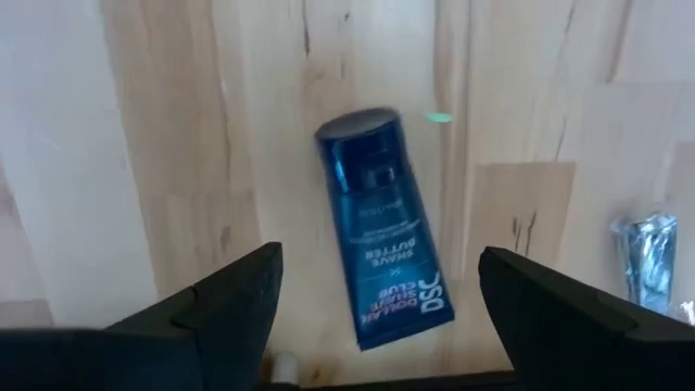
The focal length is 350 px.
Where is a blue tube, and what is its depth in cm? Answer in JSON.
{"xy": [382, 241], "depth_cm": 12.7}
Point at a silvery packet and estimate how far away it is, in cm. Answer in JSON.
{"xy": [651, 255], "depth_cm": 15.0}
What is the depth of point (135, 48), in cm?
11.7
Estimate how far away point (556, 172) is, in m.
0.146
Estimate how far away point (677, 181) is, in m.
0.154
